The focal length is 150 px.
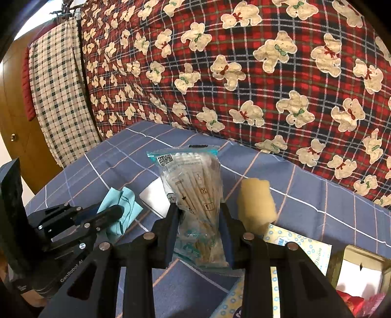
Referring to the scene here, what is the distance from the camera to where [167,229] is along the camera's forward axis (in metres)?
0.09

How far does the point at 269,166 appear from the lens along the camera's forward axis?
288 millimetres

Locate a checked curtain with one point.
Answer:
(58, 85)

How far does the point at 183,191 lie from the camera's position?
0.11 m

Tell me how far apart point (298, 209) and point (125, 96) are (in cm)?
71.0

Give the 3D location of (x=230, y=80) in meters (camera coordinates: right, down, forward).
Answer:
(0.065, -0.173, 0.251)

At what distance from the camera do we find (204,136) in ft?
1.30

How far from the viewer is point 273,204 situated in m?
0.16

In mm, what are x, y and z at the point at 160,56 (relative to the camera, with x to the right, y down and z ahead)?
(-91, -279, 289)

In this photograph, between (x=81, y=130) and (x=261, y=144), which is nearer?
(x=261, y=144)

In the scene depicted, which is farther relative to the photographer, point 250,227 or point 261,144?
point 261,144

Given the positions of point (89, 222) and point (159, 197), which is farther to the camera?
point (159, 197)

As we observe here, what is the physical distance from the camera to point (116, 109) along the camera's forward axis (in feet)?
2.06

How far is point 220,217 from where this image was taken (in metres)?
0.10

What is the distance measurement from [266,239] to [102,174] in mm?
356

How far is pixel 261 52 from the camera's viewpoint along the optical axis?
0.589 feet

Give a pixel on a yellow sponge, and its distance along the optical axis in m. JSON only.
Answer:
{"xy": [257, 203], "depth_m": 0.165}

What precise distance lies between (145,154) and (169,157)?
26.2 cm

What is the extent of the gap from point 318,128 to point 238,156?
0.610ft
